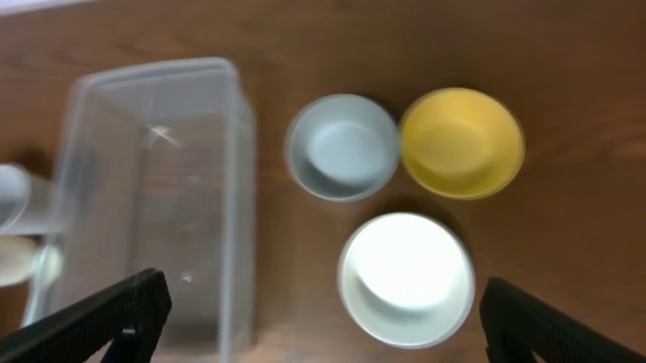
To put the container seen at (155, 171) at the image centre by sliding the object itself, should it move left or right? right
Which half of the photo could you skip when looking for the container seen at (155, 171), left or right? right
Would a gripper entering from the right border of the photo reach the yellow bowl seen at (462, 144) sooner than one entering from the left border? yes
